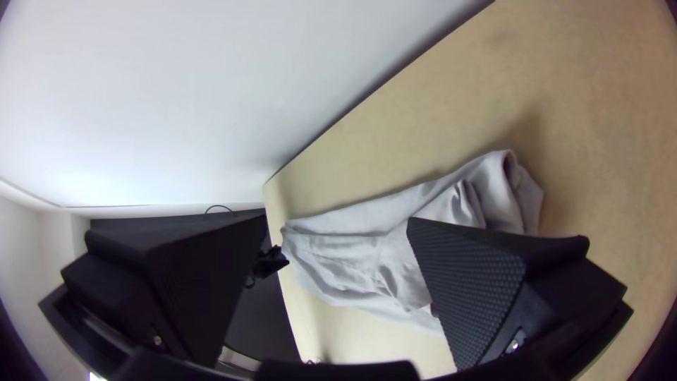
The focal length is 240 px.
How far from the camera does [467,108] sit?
8.57 inches

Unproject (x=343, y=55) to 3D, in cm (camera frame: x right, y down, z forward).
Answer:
(0.7, -13.4, 28.8)

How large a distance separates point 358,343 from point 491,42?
0.551 meters

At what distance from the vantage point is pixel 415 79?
27.3cm

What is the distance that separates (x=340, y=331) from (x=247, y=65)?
1.835 feet

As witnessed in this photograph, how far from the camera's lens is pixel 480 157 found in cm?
19.9

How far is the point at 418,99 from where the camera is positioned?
0.272 metres

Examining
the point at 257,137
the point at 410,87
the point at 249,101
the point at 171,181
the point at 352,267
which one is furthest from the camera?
the point at 171,181

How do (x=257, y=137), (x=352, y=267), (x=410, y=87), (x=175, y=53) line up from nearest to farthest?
(x=175, y=53)
(x=410, y=87)
(x=352, y=267)
(x=257, y=137)

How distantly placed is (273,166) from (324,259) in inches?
13.49

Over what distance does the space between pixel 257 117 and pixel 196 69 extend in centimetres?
16.2

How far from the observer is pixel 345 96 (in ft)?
1.267

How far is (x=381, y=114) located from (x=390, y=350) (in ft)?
1.291

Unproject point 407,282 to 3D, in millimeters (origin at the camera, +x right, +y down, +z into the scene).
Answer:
(92, 158, 277)

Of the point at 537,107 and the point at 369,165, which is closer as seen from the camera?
the point at 537,107

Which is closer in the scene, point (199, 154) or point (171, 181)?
point (199, 154)

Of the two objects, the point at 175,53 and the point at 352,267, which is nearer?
the point at 175,53

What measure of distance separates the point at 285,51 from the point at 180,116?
20.9cm

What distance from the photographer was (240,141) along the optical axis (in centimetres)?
47.9

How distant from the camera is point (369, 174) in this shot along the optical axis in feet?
1.184

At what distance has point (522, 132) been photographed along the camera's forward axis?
0.552 feet

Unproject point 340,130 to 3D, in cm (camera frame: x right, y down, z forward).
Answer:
(0.5, -5.4, 42.1)

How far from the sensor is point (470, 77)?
0.209 m
